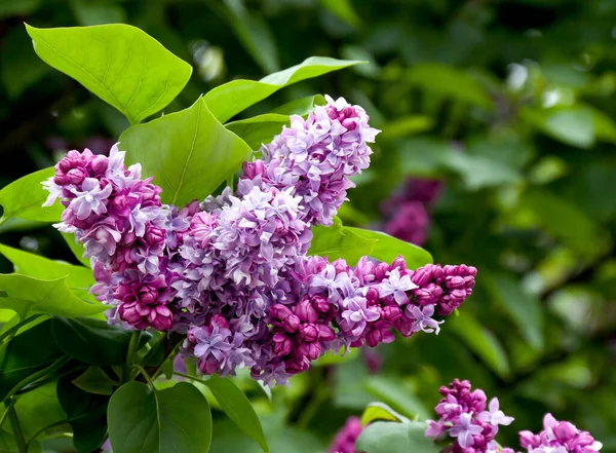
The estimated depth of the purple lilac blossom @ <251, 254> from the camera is 0.537 metres.
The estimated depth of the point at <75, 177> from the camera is 0.527 metres.
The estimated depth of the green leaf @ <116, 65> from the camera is 0.608 metres.
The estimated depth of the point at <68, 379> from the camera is 0.623 metres.
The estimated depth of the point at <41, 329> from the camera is 0.621 metres.
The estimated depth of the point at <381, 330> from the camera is 0.560 metres.
